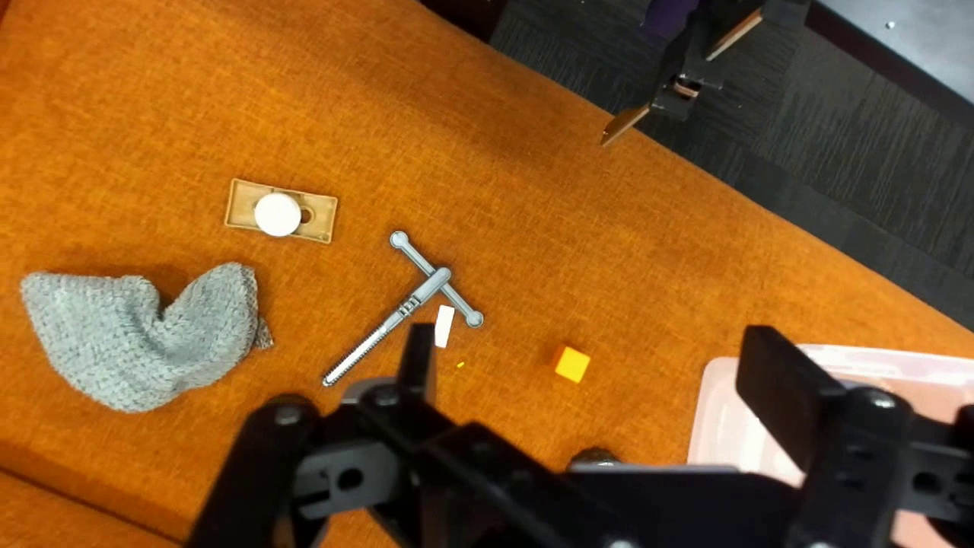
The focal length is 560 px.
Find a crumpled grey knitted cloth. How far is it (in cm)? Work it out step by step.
Location: (129, 343)
Endpoints: (143, 278), (150, 410)
Apparent size = √((150 − 143)² + (410 − 278)²) = 132 px
Actual size ≈ 10.8 cm
Depth = focal length × actual size ÷ apparent size = 560 × 10.8 ÷ 132 = 45.8 cm
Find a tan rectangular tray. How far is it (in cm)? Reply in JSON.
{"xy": [323, 227], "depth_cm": 52.1}
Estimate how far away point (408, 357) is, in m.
0.136
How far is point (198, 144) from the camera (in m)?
0.512
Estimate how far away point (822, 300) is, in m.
0.576
